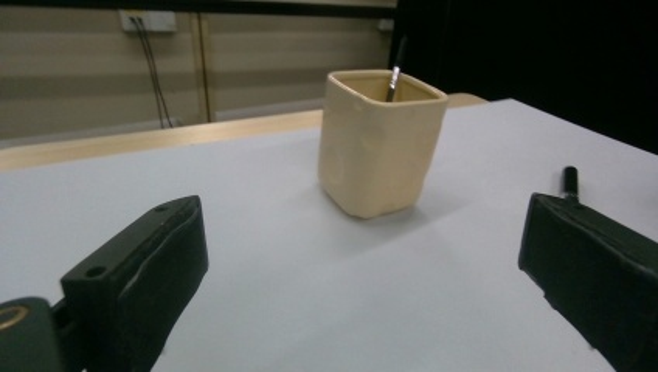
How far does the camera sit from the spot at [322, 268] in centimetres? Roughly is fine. 25
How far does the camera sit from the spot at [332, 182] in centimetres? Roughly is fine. 30
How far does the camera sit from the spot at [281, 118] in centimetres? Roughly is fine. 52
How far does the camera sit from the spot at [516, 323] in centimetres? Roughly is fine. 22
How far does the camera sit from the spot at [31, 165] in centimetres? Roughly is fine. 35
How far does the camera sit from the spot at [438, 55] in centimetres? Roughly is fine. 145
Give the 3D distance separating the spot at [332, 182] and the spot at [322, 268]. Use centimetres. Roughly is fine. 8
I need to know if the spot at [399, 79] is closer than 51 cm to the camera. yep
